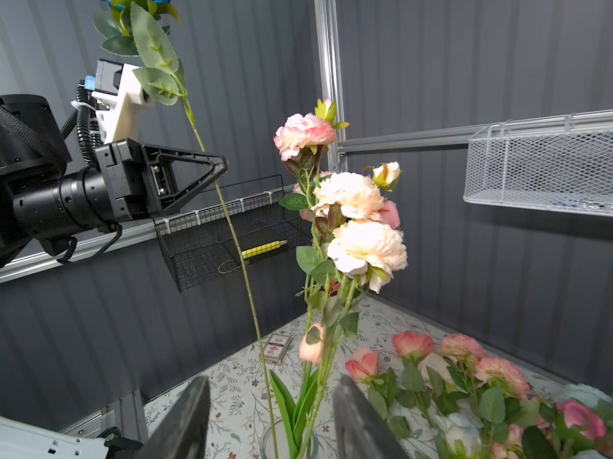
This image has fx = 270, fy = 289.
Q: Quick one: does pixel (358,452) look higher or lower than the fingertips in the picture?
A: lower
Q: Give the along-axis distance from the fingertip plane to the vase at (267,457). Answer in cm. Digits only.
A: 10.9
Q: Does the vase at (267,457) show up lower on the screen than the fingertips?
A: yes
